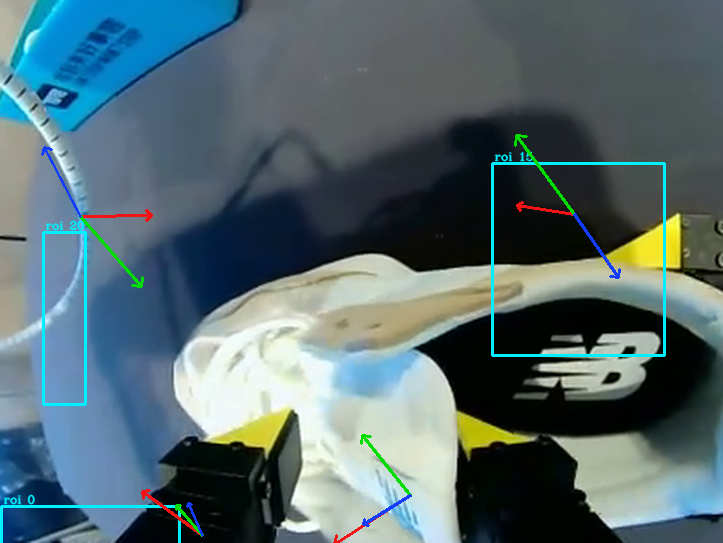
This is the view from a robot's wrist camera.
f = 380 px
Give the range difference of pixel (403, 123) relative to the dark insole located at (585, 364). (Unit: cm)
7.7
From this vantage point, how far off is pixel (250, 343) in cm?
15.2
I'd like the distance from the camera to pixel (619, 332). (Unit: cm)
11.3
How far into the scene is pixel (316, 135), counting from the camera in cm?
22.2
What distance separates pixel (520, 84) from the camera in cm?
17.1
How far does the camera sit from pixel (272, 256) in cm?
23.6
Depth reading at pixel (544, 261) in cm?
16.9
